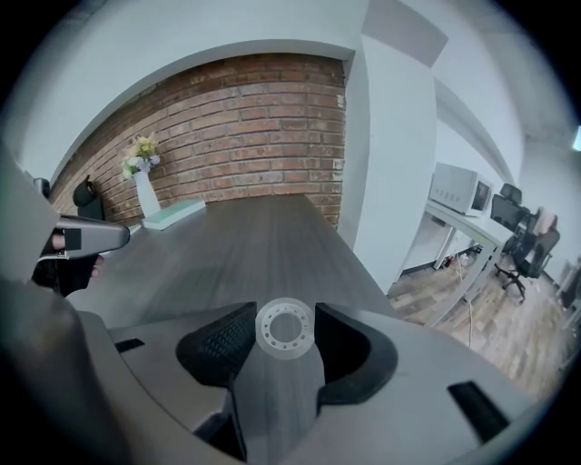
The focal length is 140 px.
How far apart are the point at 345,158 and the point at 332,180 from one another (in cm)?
11.4

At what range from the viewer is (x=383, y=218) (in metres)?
0.510

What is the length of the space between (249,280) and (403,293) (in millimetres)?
1282

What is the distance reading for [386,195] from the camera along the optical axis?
1.509 ft

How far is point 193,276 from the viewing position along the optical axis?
0.642ft

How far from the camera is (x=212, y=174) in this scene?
53.0cm

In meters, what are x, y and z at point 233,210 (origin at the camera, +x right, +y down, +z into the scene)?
(-0.191, -0.097, 0.462)

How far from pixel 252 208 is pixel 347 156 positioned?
459mm

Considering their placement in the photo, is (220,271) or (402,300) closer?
(220,271)

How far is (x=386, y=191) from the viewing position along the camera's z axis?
45.0cm

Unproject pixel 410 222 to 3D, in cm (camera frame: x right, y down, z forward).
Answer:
(58.6, -7.4, 52.1)

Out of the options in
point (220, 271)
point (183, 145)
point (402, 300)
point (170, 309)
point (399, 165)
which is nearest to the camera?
point (170, 309)

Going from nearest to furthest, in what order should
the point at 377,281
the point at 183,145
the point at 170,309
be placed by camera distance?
the point at 170,309 → the point at 183,145 → the point at 377,281

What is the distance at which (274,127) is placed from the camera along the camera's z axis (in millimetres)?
462

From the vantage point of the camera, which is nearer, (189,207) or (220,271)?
(220,271)

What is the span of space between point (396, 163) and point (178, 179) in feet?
3.028

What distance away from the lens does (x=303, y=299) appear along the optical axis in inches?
6.41

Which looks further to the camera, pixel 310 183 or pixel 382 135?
pixel 310 183

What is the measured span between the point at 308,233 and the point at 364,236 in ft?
1.256

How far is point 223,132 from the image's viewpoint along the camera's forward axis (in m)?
0.447

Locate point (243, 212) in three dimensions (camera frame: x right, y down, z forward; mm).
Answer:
(-143, -80, 431)

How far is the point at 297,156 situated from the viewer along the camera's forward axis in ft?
1.740

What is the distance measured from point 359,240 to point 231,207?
1.780ft
